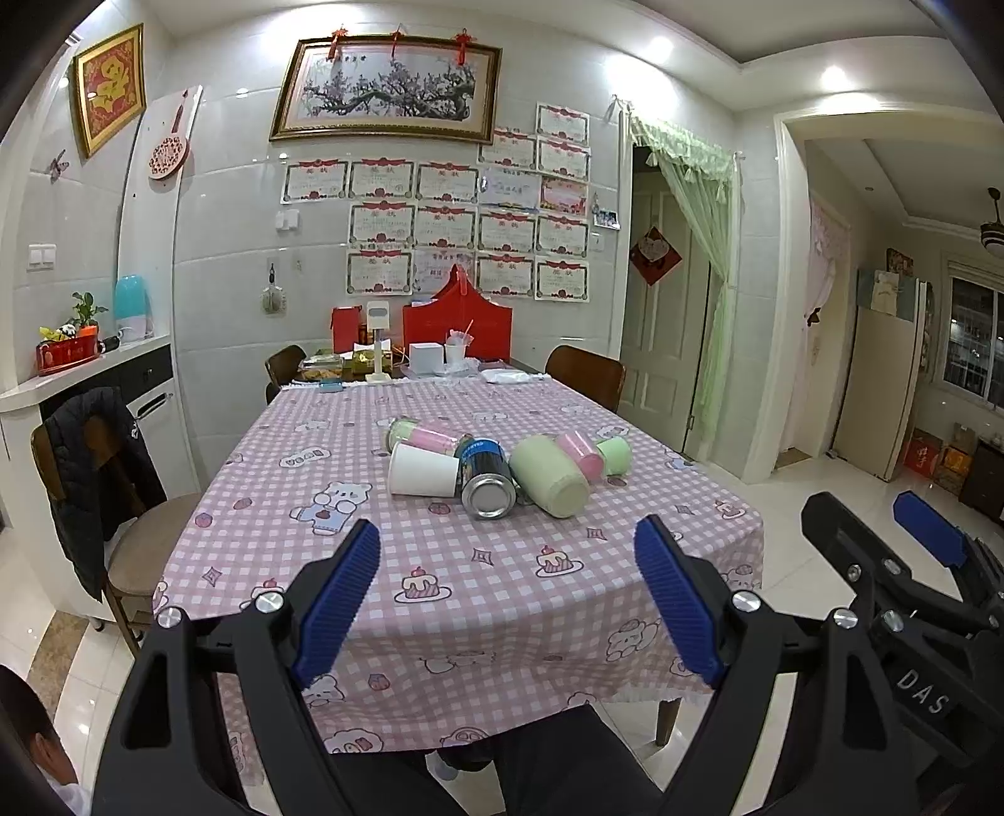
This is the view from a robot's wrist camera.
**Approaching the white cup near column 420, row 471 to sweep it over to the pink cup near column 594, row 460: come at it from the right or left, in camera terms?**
left

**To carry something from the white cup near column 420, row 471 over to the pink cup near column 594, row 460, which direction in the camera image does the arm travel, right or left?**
right

